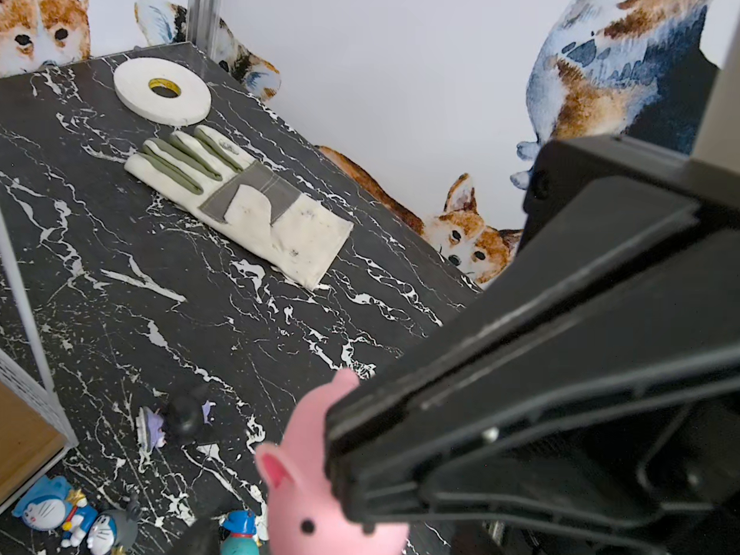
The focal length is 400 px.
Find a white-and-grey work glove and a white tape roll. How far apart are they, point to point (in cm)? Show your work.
White-and-grey work glove: pixel (199, 169), depth ≈ 48.3 cm
White tape roll: pixel (144, 73), depth ≈ 53.3 cm
Offset across the image ≈ 16.5 cm
Depth offset = 53.3 − 48.3 = 5.0 cm
Straight-line distance = √(offset across the image² + depth offset²) = √(16.5² + 5.0²) = 17.2 cm
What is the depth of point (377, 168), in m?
0.64
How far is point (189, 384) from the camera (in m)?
0.36
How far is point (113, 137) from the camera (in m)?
0.47
